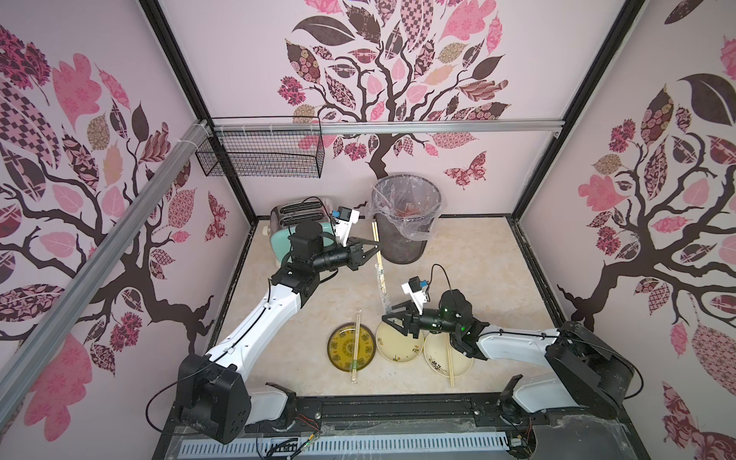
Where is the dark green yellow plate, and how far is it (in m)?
(341, 341), 0.883 m
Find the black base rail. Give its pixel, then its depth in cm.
(385, 411), 76.6 cm
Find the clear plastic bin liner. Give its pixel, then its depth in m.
(412, 203), 1.070 m
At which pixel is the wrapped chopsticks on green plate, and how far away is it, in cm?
(357, 330), 88.4 cm
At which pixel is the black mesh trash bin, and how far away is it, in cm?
(406, 207), 109.4 cm
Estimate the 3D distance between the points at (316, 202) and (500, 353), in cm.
75.1
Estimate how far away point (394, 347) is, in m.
0.870
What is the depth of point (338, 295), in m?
0.980
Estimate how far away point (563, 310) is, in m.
1.002
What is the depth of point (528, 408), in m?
0.625
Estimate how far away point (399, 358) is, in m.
0.844
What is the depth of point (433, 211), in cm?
87.8
